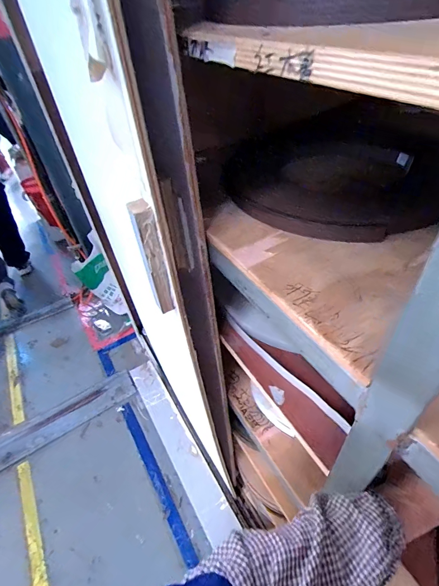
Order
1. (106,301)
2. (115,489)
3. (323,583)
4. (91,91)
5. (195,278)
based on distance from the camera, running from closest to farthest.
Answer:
1. (323,583)
2. (195,278)
3. (91,91)
4. (115,489)
5. (106,301)

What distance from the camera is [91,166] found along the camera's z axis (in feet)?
2.790

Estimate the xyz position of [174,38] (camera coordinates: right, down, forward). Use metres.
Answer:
(-0.040, -0.227, 0.292)

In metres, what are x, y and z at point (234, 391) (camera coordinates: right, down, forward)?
(0.036, 0.227, 0.758)

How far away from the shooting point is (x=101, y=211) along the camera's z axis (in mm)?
982

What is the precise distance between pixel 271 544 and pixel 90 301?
6.285ft

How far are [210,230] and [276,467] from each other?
0.479 meters

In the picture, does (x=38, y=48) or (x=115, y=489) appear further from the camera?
(x=115, y=489)

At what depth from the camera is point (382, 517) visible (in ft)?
1.041

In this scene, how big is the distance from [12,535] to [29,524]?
68 millimetres

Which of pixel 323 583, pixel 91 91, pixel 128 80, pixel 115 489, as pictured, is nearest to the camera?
pixel 128 80

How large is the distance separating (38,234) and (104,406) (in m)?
1.545

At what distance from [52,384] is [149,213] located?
1606 millimetres

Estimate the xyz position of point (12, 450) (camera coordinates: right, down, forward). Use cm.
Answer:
(-89.9, 68.3, 141.8)

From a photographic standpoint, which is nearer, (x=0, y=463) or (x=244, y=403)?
(x=244, y=403)

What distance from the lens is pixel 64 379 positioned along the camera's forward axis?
65.30 inches

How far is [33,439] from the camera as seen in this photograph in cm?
144.5

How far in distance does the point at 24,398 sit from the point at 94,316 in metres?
0.586

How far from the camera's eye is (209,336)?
569 millimetres

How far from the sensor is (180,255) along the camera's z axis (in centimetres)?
49.0

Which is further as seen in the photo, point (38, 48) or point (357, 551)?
point (38, 48)

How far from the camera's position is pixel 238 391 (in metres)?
0.752

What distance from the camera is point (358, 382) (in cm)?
27.1
